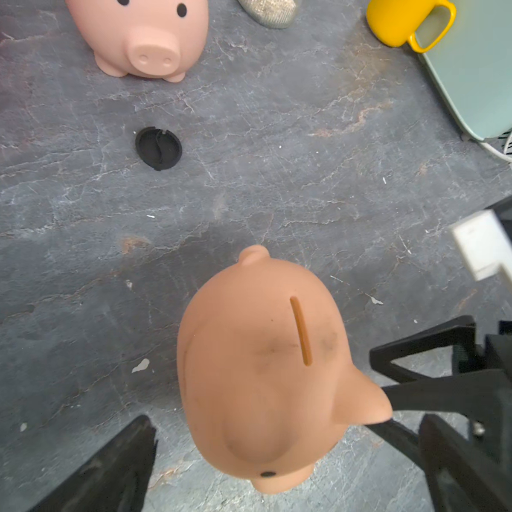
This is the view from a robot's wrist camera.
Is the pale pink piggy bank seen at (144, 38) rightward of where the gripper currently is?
No
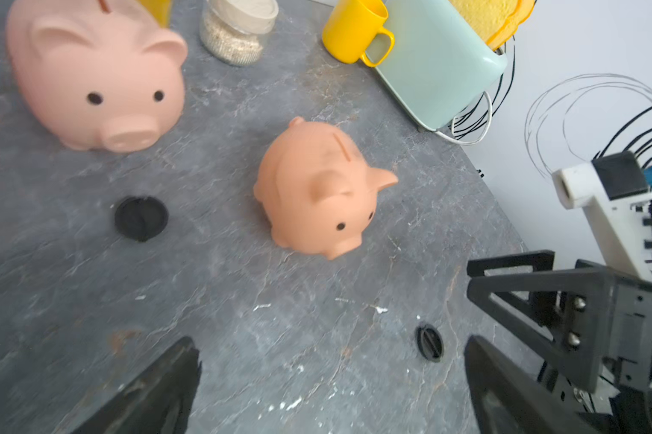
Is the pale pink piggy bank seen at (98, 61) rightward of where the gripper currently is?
No
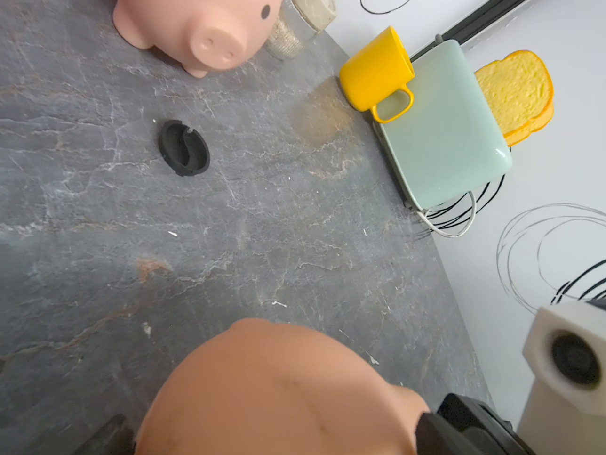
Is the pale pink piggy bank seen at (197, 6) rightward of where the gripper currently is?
No
